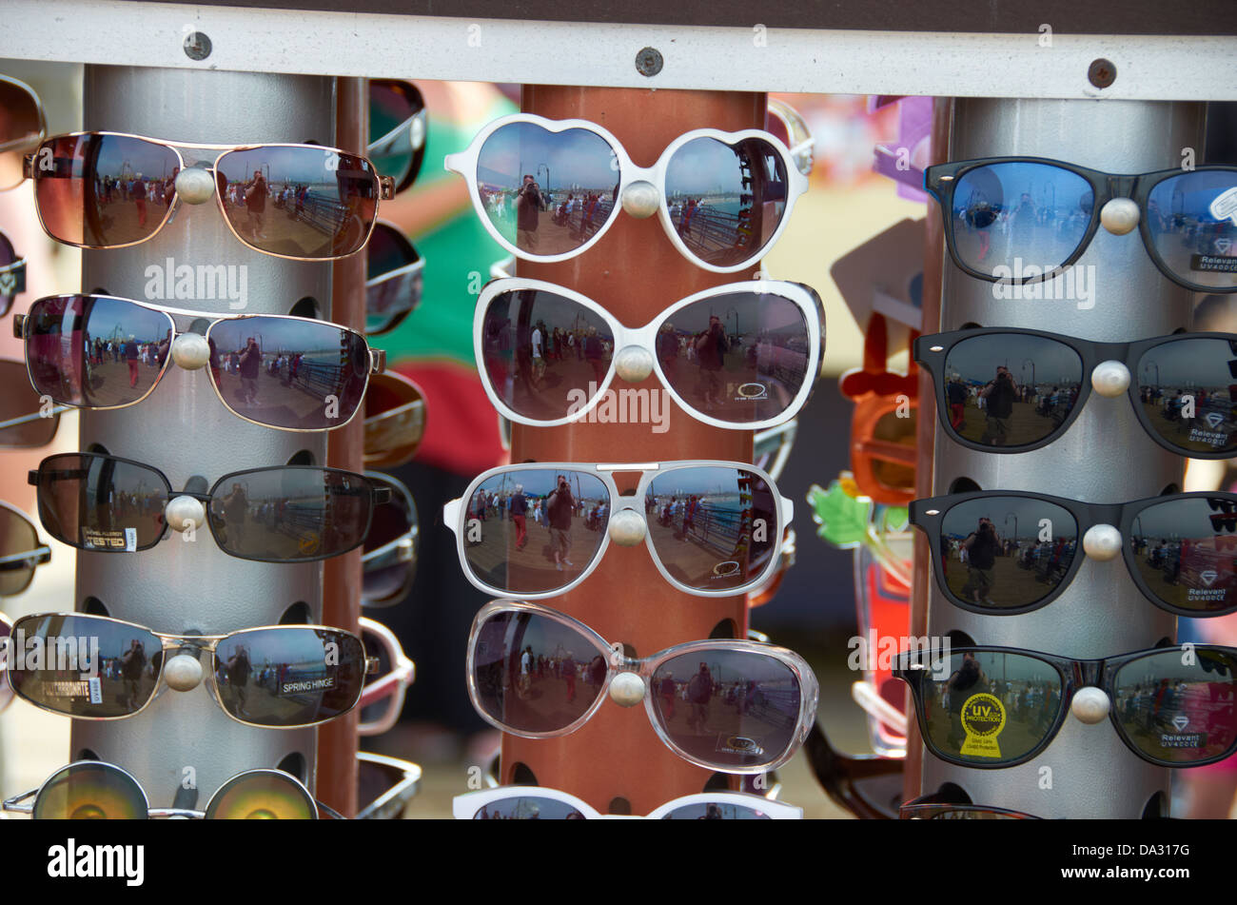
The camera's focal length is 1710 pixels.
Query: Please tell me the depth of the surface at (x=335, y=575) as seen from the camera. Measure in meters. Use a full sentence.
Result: The distance from the camera to the surface at (x=335, y=575) is 0.748 m.
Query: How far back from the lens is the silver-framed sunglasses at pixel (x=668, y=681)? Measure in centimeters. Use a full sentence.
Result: From the viewpoint of this photo, the silver-framed sunglasses at pixel (x=668, y=681) is 68.4 cm away.
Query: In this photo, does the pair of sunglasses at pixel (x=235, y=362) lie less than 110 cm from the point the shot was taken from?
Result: Yes.
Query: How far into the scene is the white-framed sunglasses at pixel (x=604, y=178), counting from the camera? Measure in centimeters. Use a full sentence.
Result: The white-framed sunglasses at pixel (x=604, y=178) sits 66.8 cm from the camera.
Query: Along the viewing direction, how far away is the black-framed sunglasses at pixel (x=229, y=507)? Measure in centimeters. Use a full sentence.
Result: The black-framed sunglasses at pixel (x=229, y=507) lies at roughly 68.1 cm from the camera.
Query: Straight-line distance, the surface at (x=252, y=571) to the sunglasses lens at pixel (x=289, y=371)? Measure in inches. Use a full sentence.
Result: The straight-line distance between the surface at (x=252, y=571) and the sunglasses lens at pixel (x=289, y=371) is 3.3 in.
